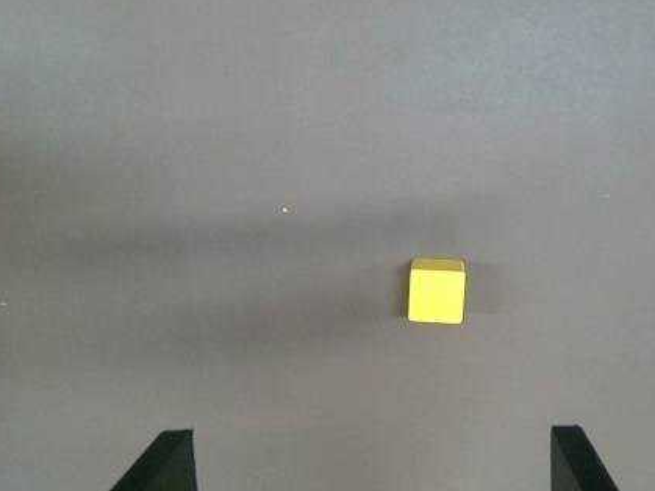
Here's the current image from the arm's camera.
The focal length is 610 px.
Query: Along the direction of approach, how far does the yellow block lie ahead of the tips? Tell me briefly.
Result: That'd be 378 mm.
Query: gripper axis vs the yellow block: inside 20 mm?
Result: no
